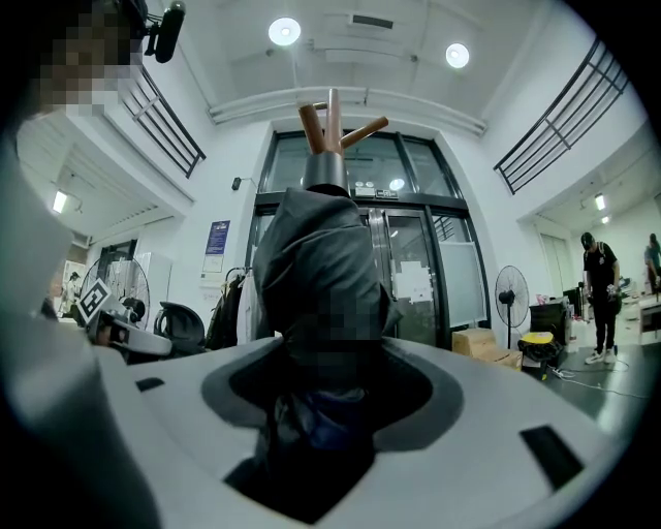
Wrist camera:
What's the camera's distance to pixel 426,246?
Its depth is about 197 cm.
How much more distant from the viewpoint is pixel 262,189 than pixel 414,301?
38 cm farther.
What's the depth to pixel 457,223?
Approximately 218 cm.
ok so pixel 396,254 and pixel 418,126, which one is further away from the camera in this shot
Farther: pixel 418,126
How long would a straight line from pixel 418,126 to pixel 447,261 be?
~278 cm
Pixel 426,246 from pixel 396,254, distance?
They're about 49 cm apart.
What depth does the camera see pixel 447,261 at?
It's roughly 193 cm from the lens.
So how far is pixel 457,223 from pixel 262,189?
My estimate is 321 cm.
